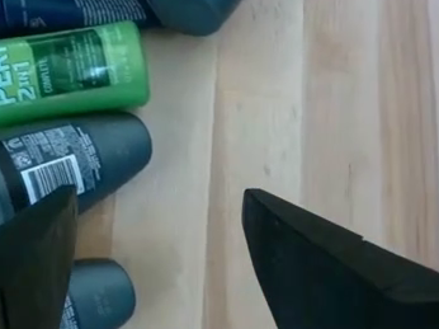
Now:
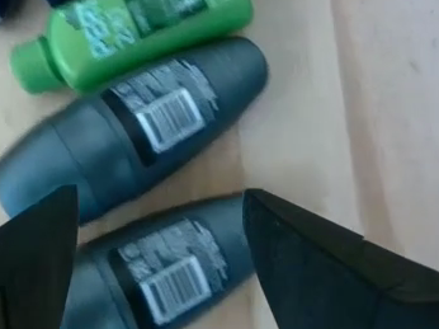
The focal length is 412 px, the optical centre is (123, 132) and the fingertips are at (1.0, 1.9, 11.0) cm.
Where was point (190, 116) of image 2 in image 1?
[73, 182]
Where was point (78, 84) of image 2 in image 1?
out of view
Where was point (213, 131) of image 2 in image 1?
[91, 199]
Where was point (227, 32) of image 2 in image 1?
[123, 108]
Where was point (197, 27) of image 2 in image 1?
[96, 98]
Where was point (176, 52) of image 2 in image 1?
[72, 117]
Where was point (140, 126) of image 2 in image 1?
[22, 183]
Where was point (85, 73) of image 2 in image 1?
out of view
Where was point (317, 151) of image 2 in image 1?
[179, 231]
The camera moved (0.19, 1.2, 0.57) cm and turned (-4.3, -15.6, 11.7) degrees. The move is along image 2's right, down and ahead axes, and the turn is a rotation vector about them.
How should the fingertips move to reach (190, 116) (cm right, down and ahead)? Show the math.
Match in image 1: (73, 182)
Lens distortion: small
Without the rotation = (73, 182) rotated by (4.3, 15.6, -11.7) degrees = (193, 149)
Disparity in y = 149 - 116 = 33 px
Pixels from centre = 149 - 132 = 17 px
Depth = (focal length * move down - pixels from centre * move ahead) / disparity = (412 * 1.2 - 17 * 0.57) / 33 = (494.4 - 9.69) / 33 = 484.71 / 33 = 14.7 cm
Right of the camera = (x - centre x) * depth / focal length = (190 - 123) * 14.7 / 412 = 2.4 cm
Down from the camera = (y - centre y) * depth / focal length = (116 - 132) * 14.7 / 412 = -0.6 cm
From the fingertips = (right, down, depth) - fingertips = (2.4, -0.6, 14.7) - (1.0, 1.9, 11.0) = (1.4, -2.5, 3.7) cm
Between the fingers? no
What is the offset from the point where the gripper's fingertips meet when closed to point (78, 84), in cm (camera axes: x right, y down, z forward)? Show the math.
Match in image 1: out of view, so can't triangulate
Estimated depth: about 16.4 cm
Right of the camera = (x - centre x) * depth / focal length = (78 - 123) * 16.4 / 412 = -1.8 cm
Down from the camera = (y - centre y) * depth / focal length = (84 - 132) * 16.4 / 412 = -1.9 cm
From the fingertips = (right, down, depth) - fingertips = (-1.8, -1.9, 16.4) - (1.0, 1.9, 11.0) = (-2.8, -3.8, 5.4) cm
Between the fingers? no
